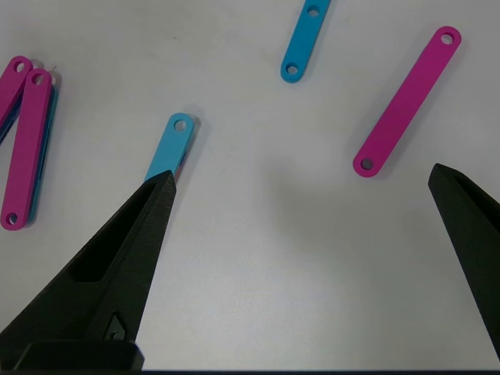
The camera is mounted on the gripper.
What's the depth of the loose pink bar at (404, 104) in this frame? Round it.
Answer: The camera is 24 cm from the loose pink bar at (404, 104).
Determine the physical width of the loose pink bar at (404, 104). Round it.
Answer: 2 cm wide.
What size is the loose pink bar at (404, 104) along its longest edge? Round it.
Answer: It's about 13 cm long.
